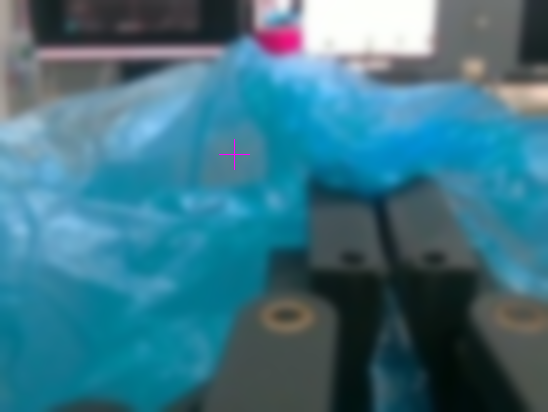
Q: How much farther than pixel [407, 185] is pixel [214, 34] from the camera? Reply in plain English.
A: Pixel [214, 34] is farther by 171 centimeters.
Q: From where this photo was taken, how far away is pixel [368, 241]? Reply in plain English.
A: The camera is 9 centimeters from pixel [368, 241].
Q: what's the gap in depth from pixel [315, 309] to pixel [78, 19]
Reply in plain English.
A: It's 165 centimeters farther away.
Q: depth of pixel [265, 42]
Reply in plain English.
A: It's roughly 186 centimeters from the lens.
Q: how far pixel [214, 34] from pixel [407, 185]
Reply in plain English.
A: That's roughly 179 centimeters.
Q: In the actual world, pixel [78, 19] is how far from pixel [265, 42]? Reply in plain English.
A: About 52 centimeters, straight-line.
